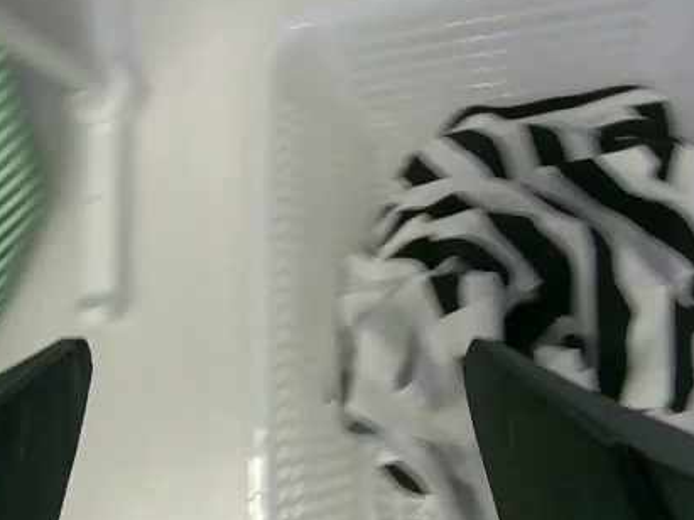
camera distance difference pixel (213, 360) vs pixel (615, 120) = 6.7 cm
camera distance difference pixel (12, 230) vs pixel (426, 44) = 8.9 cm
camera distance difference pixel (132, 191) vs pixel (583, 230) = 15.8 cm
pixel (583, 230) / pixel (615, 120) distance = 9.3 cm
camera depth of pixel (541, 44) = 39.5 cm
